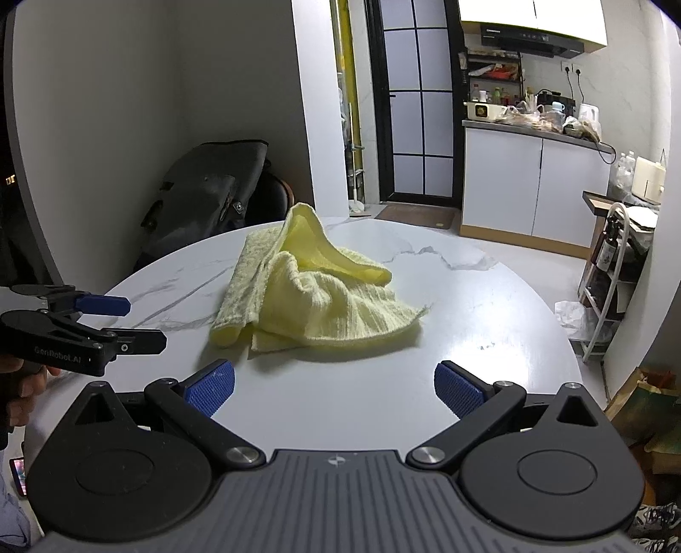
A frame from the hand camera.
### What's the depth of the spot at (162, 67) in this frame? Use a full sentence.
The spot at (162, 67) lies at roughly 736 millimeters from the camera.

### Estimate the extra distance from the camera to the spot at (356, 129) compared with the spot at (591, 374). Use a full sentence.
The distance from the camera to the spot at (356, 129) exceeds that to the spot at (591, 374) by 1372 millimeters.

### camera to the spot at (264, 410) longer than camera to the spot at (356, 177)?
No.

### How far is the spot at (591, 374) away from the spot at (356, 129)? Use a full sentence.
As the crow flies, the spot at (591, 374) to the spot at (356, 129) is 2307 millimeters.

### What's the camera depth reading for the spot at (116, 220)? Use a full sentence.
The depth of the spot at (116, 220) is 776 millimeters.

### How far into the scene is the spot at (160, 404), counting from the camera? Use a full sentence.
The depth of the spot at (160, 404) is 72 millimeters.

